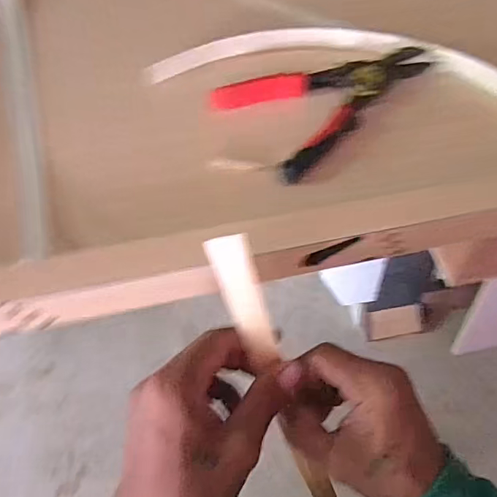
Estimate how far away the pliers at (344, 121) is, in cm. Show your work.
Edge pixels: (211, 107), (433, 61)
Real span across the view ~ 23.5 cm
Span in the image = sqrt((433 - 211)**2 + (107 - 61)**2) = 227 px
Focal length ~ 480 px
Depth = focal length * real span / span in the image = 480 * 23.5 / 227 = 49.7 cm
